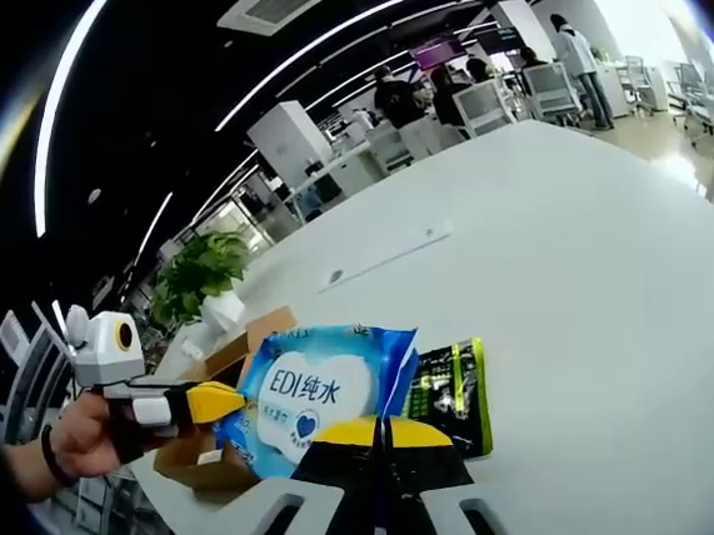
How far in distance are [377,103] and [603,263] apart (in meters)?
2.767

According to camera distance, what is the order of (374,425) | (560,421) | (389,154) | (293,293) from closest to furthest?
(374,425) → (560,421) → (293,293) → (389,154)

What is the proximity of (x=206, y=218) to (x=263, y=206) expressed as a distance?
1.436 meters

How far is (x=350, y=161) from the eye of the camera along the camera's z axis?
3.004 metres

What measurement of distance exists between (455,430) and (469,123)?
8.307 feet

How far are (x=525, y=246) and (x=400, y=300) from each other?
0.620ft

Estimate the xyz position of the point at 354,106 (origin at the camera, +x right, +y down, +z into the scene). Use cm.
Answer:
(-15.1, -397.3, 566.6)

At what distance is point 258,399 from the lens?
0.169 m

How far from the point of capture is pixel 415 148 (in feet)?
8.520

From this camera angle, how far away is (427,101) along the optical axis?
2.336 m

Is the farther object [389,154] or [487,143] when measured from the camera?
[389,154]

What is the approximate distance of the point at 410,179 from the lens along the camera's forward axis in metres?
0.800

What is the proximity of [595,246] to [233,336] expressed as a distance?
0.815 m

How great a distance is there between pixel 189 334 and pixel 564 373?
1.485 meters

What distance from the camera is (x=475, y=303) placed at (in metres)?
0.278

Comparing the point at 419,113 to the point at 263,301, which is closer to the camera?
the point at 263,301

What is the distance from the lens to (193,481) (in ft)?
0.840

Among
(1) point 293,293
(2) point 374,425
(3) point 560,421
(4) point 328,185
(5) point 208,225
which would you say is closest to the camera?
(2) point 374,425

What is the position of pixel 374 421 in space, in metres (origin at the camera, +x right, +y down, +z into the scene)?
(0.006, 0.062, 0.094)

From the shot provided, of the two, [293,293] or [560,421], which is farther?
[293,293]

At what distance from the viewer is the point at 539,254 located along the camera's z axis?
0.879 feet

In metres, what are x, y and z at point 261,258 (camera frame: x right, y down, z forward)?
(-0.466, -0.052, 1.240)

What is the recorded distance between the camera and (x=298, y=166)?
5084 mm
